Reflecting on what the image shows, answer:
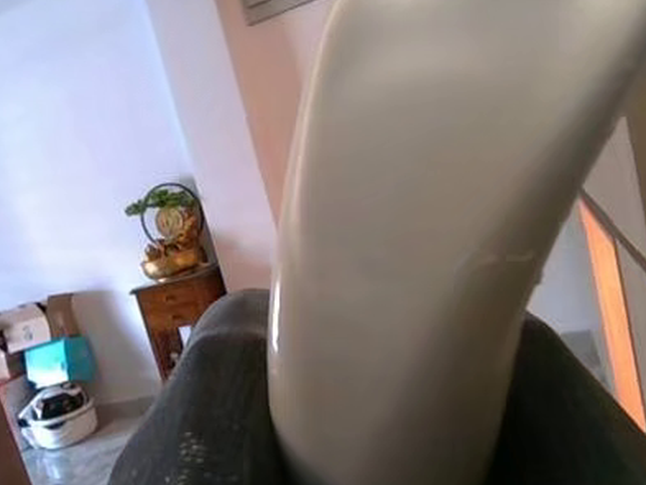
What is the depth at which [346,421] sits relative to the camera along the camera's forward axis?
5.7cm

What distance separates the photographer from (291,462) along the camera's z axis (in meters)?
0.060

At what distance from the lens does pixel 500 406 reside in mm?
61

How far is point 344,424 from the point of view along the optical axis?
5.7 centimetres
